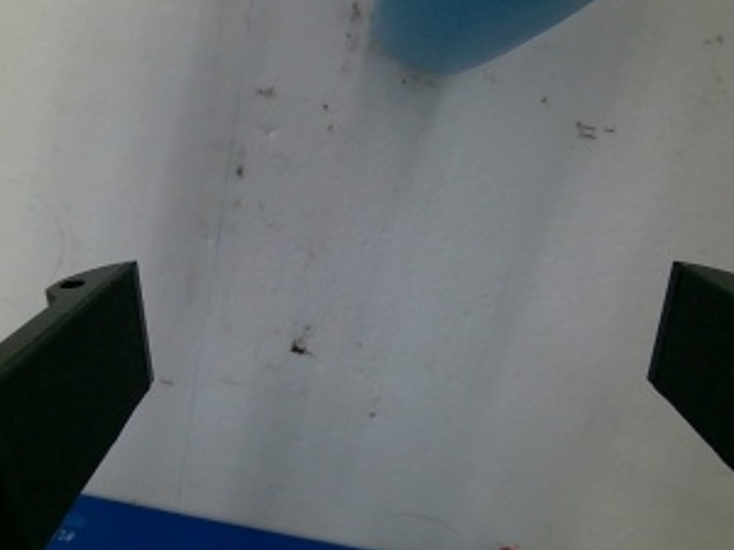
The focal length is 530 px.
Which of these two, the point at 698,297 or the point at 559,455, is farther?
the point at 559,455

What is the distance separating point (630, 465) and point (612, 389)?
3.7cm

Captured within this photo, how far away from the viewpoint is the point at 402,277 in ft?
0.716

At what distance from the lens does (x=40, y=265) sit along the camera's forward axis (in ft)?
0.690

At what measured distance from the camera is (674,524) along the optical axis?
0.245 m

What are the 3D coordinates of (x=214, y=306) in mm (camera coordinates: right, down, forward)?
(-63, 13, 217)

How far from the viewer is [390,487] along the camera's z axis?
0.770ft

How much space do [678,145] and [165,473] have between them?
0.833 feet

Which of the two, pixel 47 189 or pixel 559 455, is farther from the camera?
pixel 559 455

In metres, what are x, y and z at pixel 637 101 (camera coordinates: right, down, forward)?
(0.106, -0.069, 0.211)

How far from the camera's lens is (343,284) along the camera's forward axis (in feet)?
0.714

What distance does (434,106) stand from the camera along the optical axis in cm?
20.7

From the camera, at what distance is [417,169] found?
211mm

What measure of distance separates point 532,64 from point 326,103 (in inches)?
3.19

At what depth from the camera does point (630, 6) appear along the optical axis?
0.670ft

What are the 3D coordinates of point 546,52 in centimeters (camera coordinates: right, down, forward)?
(6.9, -8.6, 20.6)

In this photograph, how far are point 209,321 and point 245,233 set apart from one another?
4.0cm

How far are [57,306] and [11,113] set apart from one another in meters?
0.173

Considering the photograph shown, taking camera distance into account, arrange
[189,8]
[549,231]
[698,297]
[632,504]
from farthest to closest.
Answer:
[632,504] > [549,231] > [189,8] > [698,297]

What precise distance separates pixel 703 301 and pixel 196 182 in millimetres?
175

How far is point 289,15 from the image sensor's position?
19.8 centimetres

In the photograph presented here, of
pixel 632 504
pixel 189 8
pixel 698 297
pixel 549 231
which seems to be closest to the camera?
pixel 698 297

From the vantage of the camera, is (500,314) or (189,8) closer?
(189,8)
